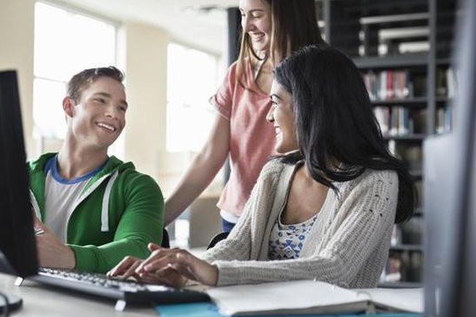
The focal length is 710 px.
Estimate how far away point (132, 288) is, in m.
0.967
